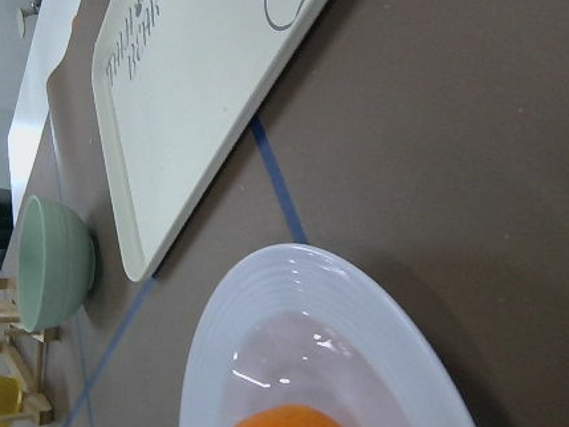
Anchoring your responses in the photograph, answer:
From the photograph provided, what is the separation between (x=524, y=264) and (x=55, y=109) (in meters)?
0.706

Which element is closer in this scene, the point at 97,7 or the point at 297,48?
the point at 297,48

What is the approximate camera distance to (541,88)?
0.662ft

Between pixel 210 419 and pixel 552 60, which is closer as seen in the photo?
pixel 552 60

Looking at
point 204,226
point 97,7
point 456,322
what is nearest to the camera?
point 456,322

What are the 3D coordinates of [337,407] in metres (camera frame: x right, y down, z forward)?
(0.023, 0.084, 0.268)

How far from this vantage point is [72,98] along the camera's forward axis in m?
0.707

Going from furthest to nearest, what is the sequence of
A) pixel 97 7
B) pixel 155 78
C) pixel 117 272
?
pixel 97 7, pixel 117 272, pixel 155 78

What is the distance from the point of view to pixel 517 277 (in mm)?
207

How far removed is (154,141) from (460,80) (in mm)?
303

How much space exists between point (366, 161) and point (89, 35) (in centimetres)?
49.6

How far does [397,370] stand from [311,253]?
0.060 meters

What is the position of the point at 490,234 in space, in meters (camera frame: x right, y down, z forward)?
(0.072, 0.007, 0.217)

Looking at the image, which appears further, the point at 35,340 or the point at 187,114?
the point at 35,340

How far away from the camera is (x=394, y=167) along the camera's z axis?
0.258 m

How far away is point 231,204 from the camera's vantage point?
14.85 inches

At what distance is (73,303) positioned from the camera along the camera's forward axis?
592 mm

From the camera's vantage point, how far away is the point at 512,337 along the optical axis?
20.8 cm

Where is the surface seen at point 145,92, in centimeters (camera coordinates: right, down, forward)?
(-11.6, -10.1, 50.5)

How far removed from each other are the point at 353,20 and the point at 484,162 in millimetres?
104

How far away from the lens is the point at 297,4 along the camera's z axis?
0.320 m

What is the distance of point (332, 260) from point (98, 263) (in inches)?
16.39

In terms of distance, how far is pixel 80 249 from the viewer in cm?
58.4
